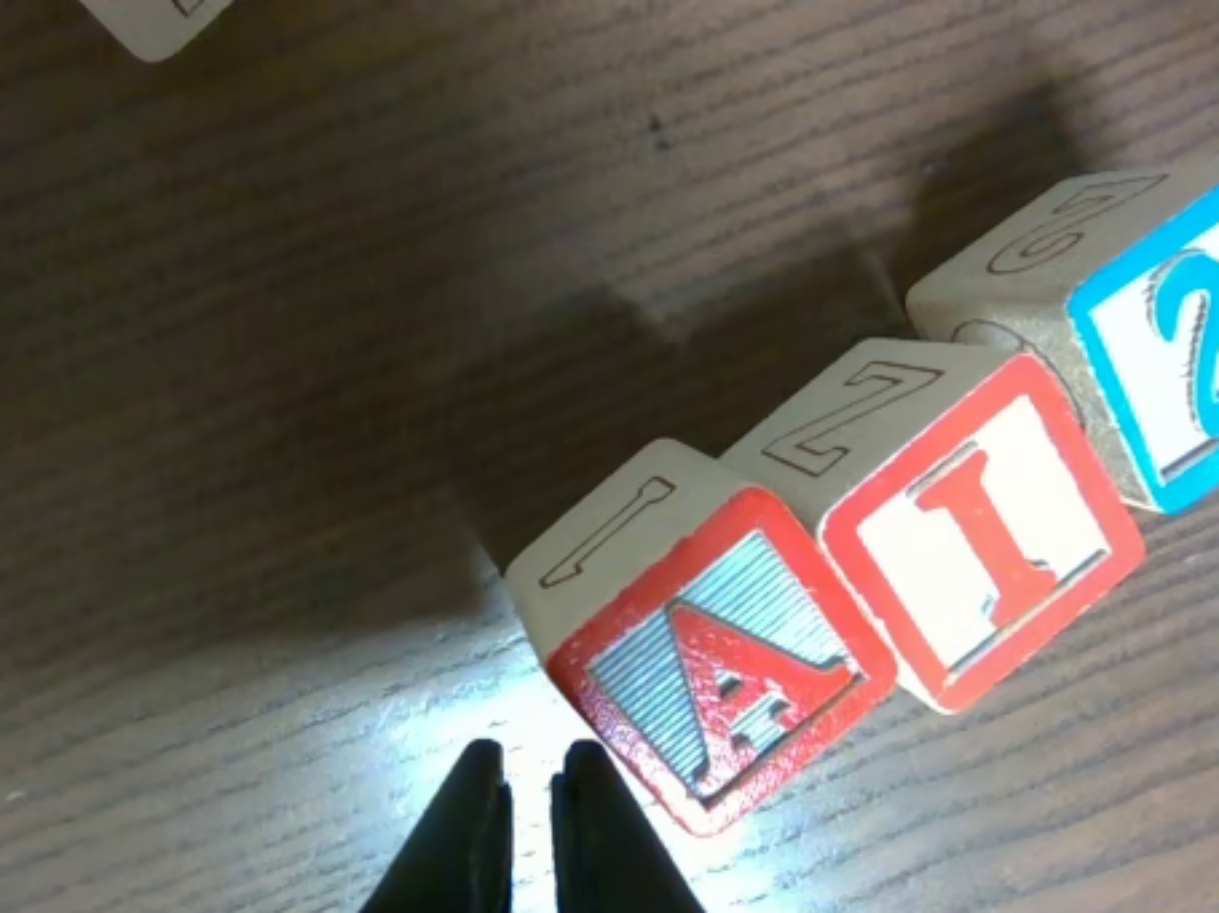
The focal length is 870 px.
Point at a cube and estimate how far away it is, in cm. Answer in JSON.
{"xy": [928, 459], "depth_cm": 9.0}
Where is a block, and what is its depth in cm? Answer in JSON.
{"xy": [1153, 277], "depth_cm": 9.1}
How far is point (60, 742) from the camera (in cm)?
11.0
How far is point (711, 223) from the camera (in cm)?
11.1
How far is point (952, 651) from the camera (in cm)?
9.5
